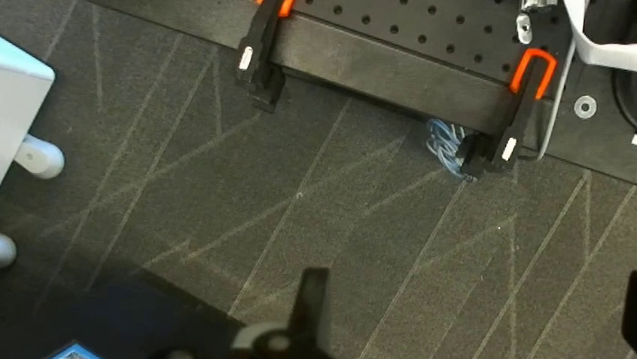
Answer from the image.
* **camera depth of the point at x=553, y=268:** 1151 mm
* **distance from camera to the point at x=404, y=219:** 1198 mm
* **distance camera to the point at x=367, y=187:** 1209 mm
